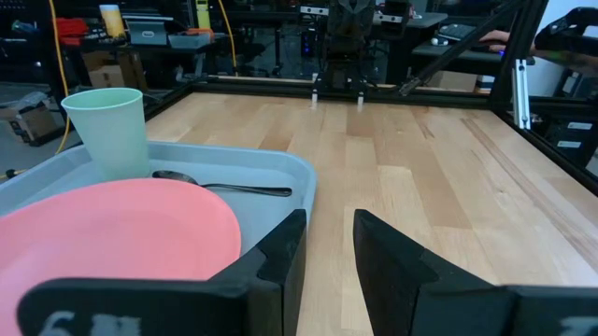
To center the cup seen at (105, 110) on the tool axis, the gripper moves 22.4 centimetres left and 0.6 centimetres up.
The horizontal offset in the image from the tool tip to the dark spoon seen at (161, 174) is 20.0 centimetres left.
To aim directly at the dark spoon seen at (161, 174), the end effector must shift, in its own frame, down.
